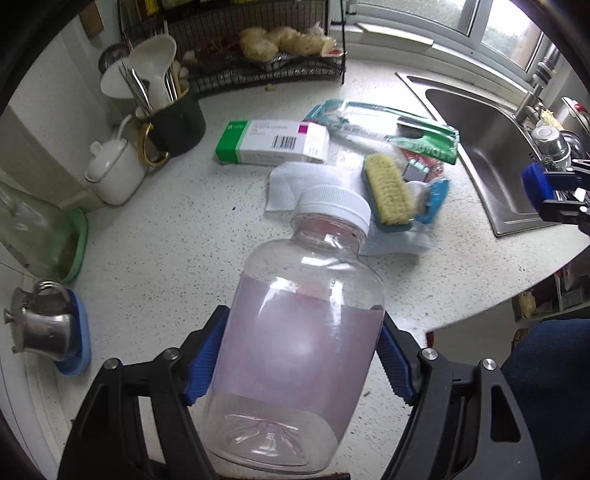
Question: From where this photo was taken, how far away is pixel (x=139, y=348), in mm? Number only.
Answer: 194

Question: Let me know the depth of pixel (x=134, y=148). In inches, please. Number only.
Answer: 8.8

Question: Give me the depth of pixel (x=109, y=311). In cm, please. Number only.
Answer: 20.8

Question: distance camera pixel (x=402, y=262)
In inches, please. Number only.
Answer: 8.8

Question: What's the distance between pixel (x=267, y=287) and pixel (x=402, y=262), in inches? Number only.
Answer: 7.4

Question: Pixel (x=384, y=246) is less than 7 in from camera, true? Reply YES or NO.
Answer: NO

